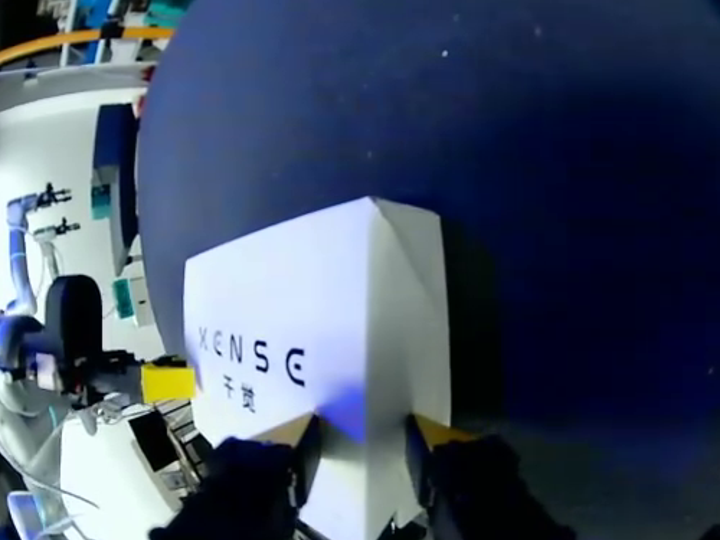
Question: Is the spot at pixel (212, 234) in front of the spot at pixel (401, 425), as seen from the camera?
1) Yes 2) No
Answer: 2

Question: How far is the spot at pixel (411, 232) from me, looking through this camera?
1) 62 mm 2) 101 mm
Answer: 2

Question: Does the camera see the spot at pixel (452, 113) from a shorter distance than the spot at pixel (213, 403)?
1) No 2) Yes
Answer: 2

